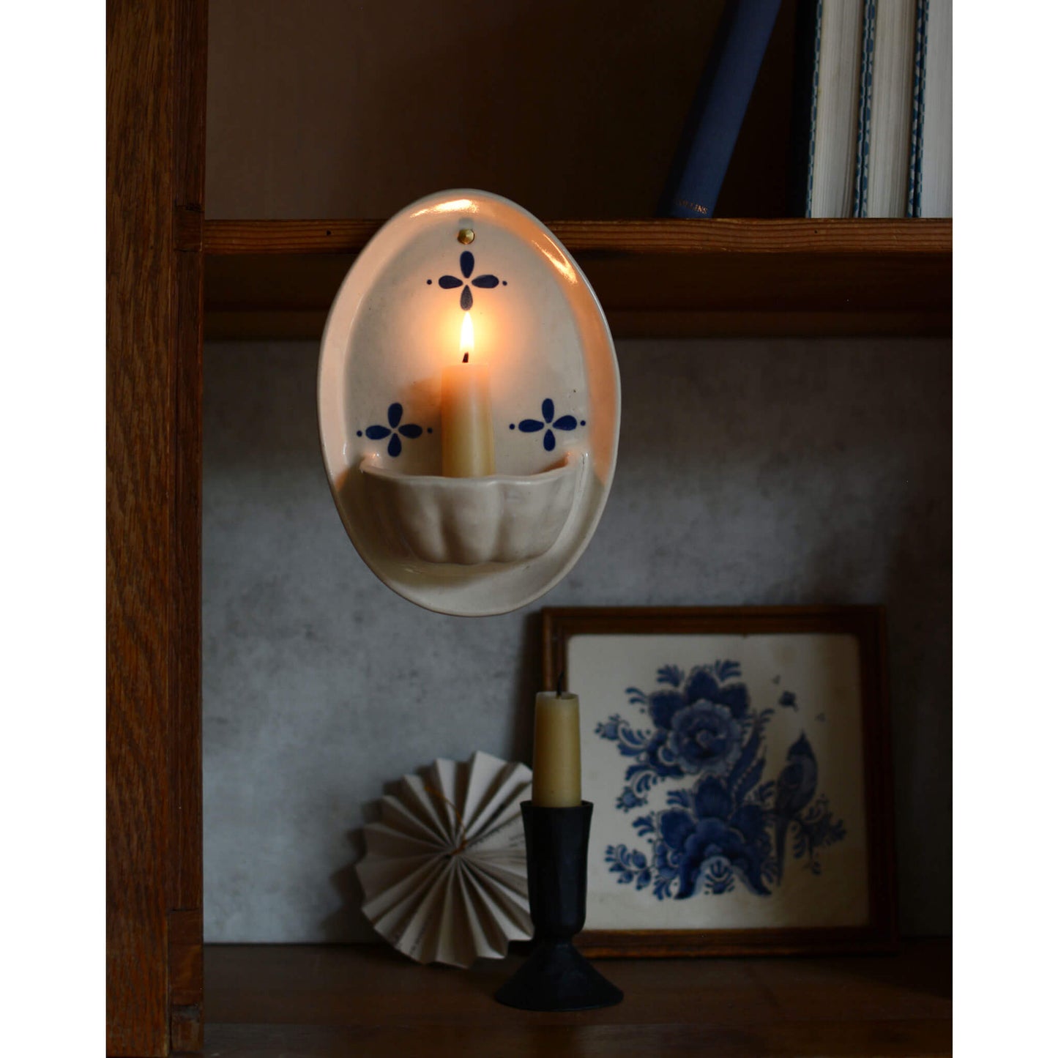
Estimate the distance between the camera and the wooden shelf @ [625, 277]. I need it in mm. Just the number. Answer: 824
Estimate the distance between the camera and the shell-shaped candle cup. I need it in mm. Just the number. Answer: 733
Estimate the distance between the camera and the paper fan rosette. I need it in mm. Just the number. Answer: 901
